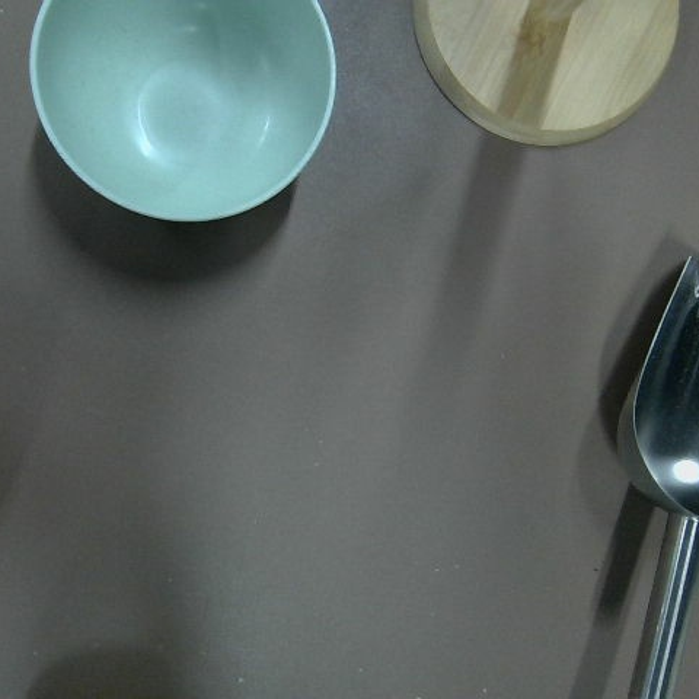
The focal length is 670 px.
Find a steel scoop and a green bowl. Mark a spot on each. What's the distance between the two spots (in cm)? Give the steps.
Steel scoop: at (695, 424), depth ≈ 35.5 cm
Green bowl: at (182, 102), depth ≈ 34.5 cm
Difference in the image plane ≈ 31.6 cm
Depth difference = 35.5 − 34.5 = 1.0 cm
Straight-line distance = √(difference in the image plane² + depth difference²) = √(31.6² + 1.0²) = 31.6 cm
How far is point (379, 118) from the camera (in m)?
0.364
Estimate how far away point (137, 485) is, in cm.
35.0
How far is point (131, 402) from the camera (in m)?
0.350
